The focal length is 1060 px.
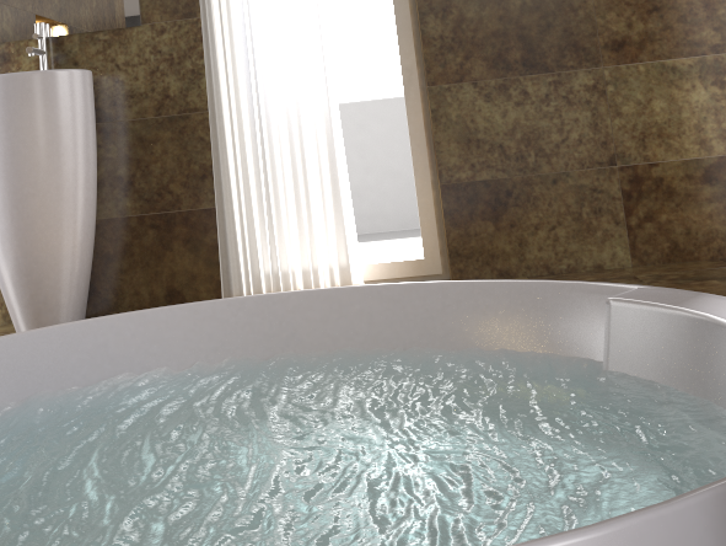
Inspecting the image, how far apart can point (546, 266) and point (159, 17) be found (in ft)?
5.54

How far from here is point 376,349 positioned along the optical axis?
255 centimetres

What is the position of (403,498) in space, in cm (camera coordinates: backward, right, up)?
(-155, 5, -29)

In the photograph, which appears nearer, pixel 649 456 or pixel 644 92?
pixel 649 456

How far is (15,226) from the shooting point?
142 inches

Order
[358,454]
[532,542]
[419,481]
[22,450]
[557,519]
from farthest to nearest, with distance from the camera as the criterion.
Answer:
[22,450]
[358,454]
[419,481]
[557,519]
[532,542]

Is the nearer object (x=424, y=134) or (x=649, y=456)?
(x=649, y=456)

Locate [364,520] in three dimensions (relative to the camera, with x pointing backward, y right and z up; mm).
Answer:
(-1478, -2, -304)

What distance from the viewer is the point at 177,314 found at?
103 inches

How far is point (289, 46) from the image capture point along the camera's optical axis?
3.87 metres

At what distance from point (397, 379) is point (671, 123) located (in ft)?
6.84

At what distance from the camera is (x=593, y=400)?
1959 millimetres

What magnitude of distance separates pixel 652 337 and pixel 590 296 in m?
0.28

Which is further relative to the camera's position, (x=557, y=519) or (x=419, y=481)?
(x=419, y=481)

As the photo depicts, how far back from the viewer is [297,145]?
3.95 m

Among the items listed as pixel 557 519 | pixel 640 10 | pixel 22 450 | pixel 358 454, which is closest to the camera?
pixel 557 519

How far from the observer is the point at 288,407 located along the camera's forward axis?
2090 mm

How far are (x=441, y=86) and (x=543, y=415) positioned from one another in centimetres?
220

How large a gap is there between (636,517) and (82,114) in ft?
9.83

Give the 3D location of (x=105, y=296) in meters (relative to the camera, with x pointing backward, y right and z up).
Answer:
(-4.05, -0.96, -0.09)

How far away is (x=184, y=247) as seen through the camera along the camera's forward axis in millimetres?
4015

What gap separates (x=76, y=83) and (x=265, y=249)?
0.91m

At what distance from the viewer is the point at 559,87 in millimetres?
3891
